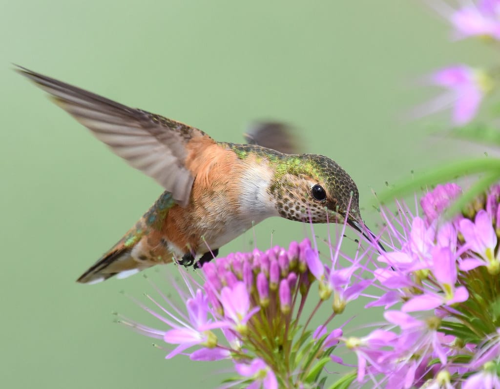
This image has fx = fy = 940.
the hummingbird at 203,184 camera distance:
10.2 inches
